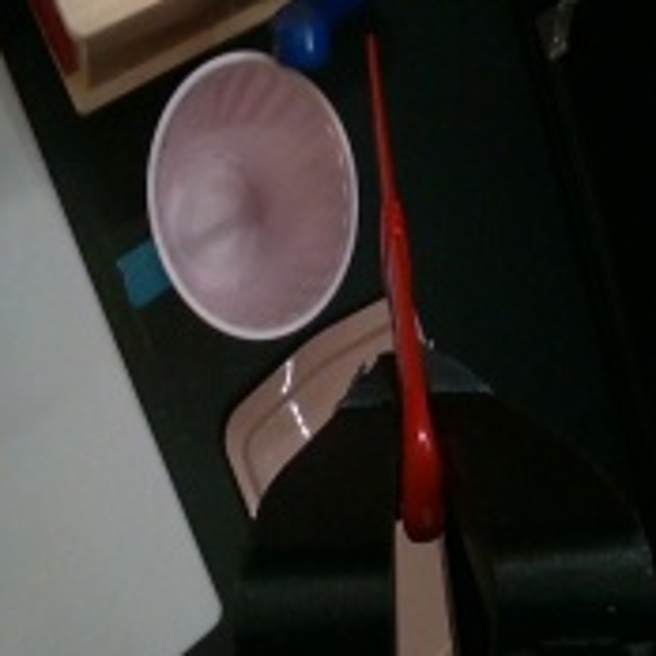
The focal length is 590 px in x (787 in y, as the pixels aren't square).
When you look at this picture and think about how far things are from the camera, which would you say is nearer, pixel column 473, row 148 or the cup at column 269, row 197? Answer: cup at column 269, row 197
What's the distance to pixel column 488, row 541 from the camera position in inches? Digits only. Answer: 2.9
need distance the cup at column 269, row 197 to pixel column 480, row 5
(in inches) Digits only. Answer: 8.8
